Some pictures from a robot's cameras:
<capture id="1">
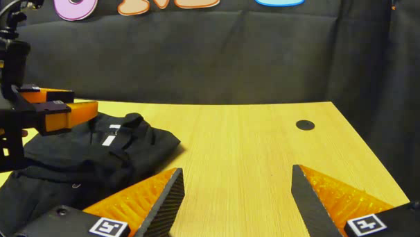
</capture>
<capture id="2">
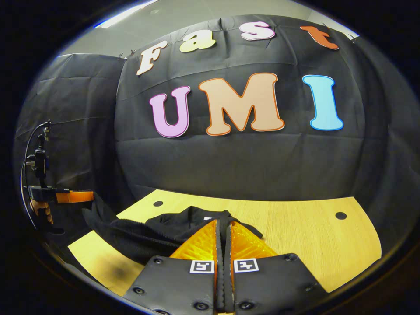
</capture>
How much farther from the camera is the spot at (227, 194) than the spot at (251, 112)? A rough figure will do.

Close to 0.14 m.

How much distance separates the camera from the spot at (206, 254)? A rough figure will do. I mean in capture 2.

Approximately 0.08 m.

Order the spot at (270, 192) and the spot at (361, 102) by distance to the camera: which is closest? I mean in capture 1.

It's the spot at (270, 192).

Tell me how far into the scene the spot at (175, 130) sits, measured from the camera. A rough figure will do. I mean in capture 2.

Its depth is about 0.75 m.

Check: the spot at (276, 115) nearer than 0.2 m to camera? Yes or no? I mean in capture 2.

no

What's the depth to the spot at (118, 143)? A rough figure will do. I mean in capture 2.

Somewhere near 1.00 m.

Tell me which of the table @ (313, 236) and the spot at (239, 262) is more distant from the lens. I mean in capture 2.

The table @ (313, 236) lies farther out.

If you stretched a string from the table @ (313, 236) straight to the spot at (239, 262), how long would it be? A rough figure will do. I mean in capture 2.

It comes to 0.46 m.

